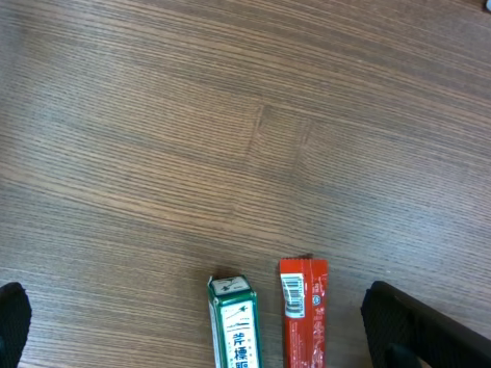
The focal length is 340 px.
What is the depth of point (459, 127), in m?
0.255
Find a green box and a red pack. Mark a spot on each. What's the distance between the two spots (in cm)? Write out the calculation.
Green box: at (233, 298), depth ~ 22.2 cm
Red pack: at (303, 270), depth ~ 24.7 cm
Difference across the image ~ 5.5 cm
Depth difference = 24.7 - 22.2 = 2.5 cm
Total distance = sqrt(difference across the image**2 + depth difference**2) = sqrt(5.5**2 + 2.5**2) = 6.0 cm
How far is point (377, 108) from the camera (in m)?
0.246
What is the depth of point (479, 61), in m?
0.251
